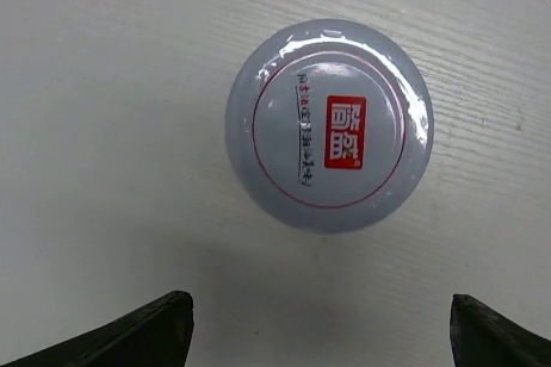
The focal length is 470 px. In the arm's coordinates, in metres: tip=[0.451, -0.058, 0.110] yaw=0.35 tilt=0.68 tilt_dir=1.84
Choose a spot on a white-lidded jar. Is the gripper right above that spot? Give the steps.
White-lidded jar: pixel (329, 126)
Going straight down, the gripper lands at: (315, 246)
Error right in the picture ~ 0.003 m
Error up in the picture ~ 0.054 m
Picture right, in the arm's axes = (cos(yaw), sin(yaw)) = (cos(0.35), sin(0.35)) = (0.939, 0.343)
Picture up, in the arm's axes = (-sin(yaw), cos(yaw)) = (-0.343, 0.939)
Move = error right * picture right + error up * picture up = 0.003 * (0.939, 0.343) + 0.054 * (-0.343, 0.939) = (-0.016, 0.052) m
Target = tip + move = (0.451, -0.058) + (-0.016, 0.052) = (0.435, -0.006) m
Distance to move = sqrt((-0.016)**2 + 0.052**2) = 0.054 m
Lined up (within 0.02 m)? 0.054 >= 0.02, so no
